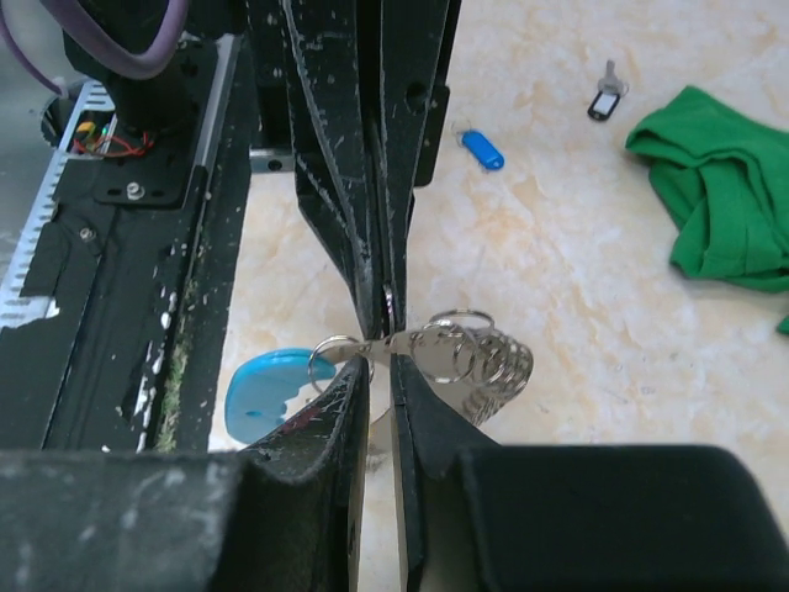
From the gripper camera's point of view, where exactly is the blue-headed key? Please answer with x, y, z in centimetres using the axes x forward, y left, z up.
Answer:
43.6, -7.8, 13.7
